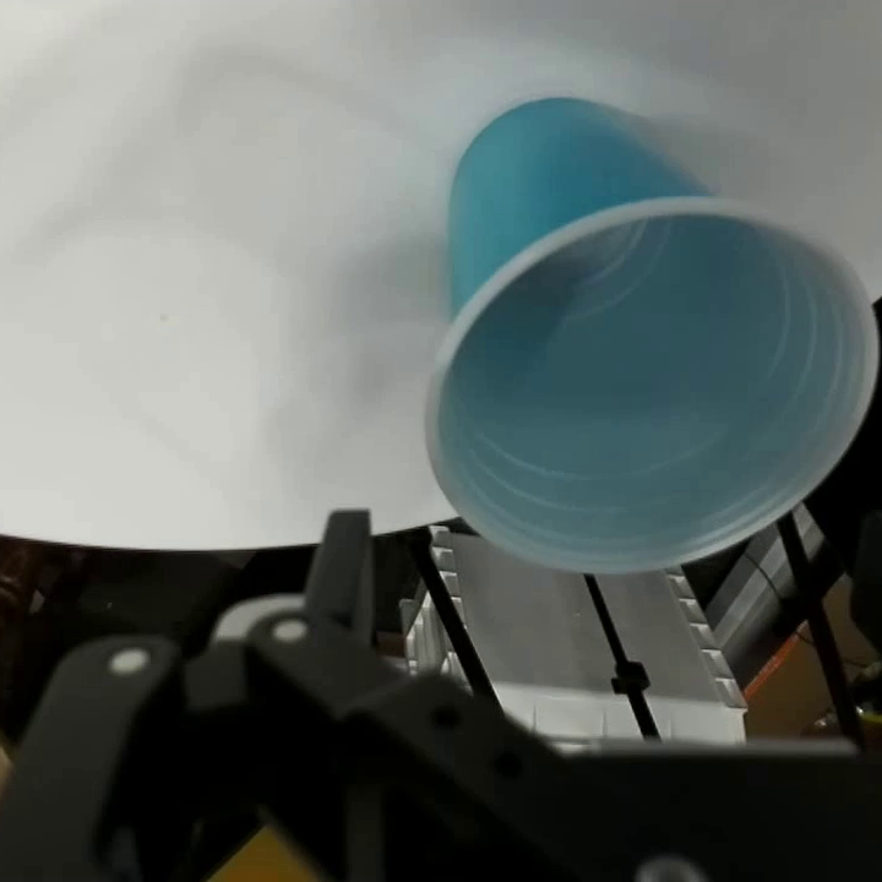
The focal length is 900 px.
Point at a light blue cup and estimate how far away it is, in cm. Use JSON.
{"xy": [649, 390], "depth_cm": 25.1}
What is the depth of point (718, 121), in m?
0.272
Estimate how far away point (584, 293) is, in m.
0.292
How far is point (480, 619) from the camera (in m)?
1.257
